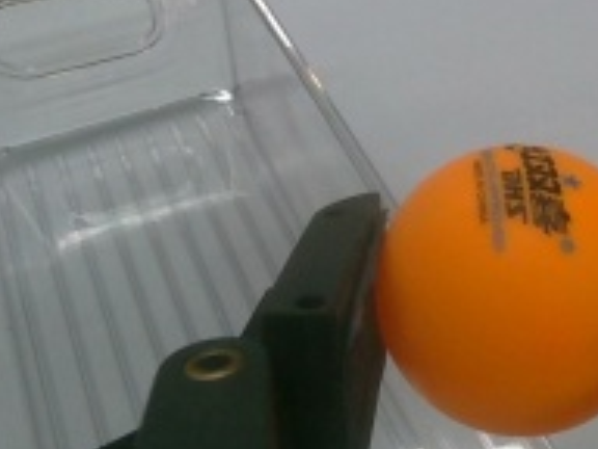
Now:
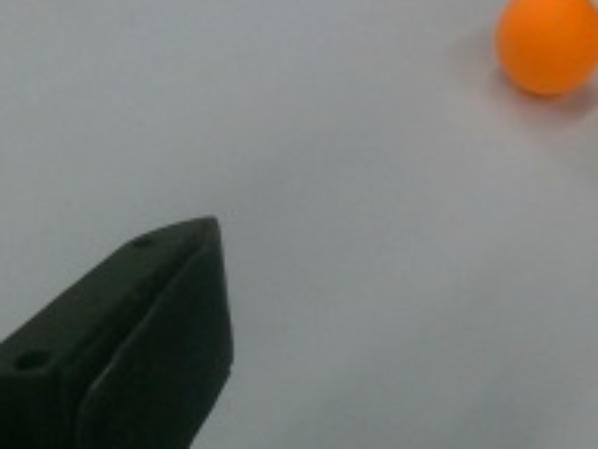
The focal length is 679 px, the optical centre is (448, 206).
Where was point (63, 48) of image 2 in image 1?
out of view
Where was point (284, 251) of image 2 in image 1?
out of view
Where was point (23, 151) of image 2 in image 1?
[417, 53]
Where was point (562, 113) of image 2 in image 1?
out of view
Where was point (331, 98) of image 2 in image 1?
out of view
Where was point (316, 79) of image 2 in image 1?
out of view
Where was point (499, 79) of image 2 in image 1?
out of view
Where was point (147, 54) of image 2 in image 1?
out of view
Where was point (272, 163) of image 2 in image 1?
[595, 87]
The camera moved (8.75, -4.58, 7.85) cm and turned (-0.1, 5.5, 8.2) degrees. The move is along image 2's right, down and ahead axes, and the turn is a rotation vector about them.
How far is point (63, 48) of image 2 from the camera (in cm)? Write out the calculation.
Same point in image 1: out of view, so can't triangulate
Depth: about 25.3 cm
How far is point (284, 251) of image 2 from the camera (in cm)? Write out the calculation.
Same point in image 1: out of view, so can't triangulate
Depth: about 20.7 cm
